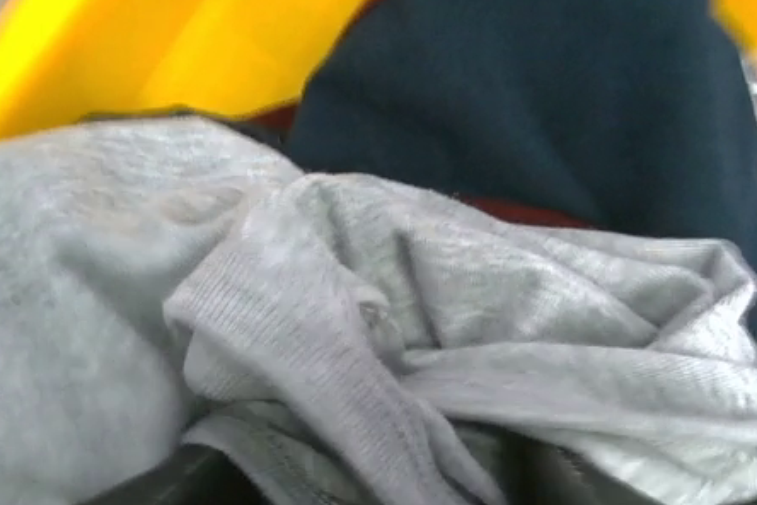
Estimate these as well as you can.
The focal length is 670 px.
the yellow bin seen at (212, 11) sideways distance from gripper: left by 63mm
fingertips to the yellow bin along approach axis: 148mm
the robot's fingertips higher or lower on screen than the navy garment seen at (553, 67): lower
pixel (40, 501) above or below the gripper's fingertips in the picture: below
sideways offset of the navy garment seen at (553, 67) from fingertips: right by 37mm
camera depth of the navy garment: 149mm
